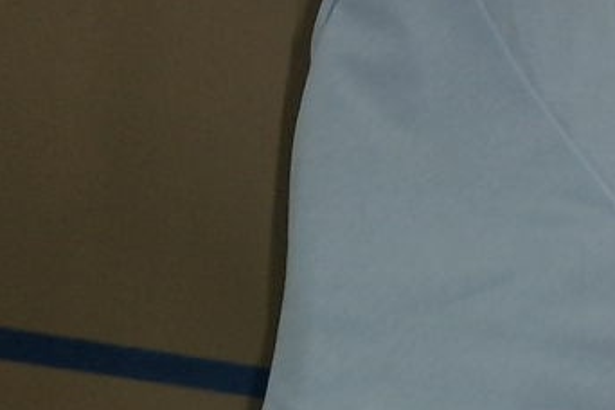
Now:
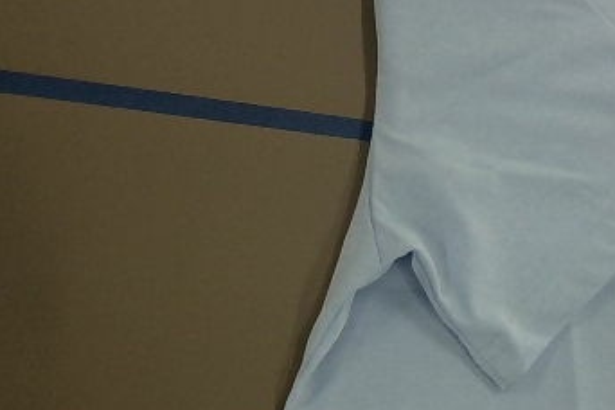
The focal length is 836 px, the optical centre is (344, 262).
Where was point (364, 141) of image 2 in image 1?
[255, 399]
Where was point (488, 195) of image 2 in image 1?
out of view
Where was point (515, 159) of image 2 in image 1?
out of view
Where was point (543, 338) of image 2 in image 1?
out of view
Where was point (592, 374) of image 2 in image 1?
out of view
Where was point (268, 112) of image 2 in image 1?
[119, 360]
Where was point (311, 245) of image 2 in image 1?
out of view
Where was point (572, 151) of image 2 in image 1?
out of view
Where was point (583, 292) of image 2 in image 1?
out of view
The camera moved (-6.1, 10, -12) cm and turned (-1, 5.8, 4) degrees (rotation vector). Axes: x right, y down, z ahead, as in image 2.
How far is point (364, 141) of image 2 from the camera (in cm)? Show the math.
Same point in image 1: (255, 399)
Lens distortion: small
Without the rotation = (255, 399) rotated by (1, -5.8, -4) degrees = (178, 395)
Parallax in y = 395 - 141 = 254 px
Pixels from centre = 395 - 262 = 133 px
Depth = (focal length · move down - pixels from centre · move ahead) / parallax = (836 · 10 - 133 · (-12)) / 254 = (8360 - (-1596)) / 254 = 9956 / 254 = 39.2 cm
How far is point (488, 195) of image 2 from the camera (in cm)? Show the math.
Same point in image 1: out of view, so can't triangulate
Depth by eye ≈ 38.9 cm
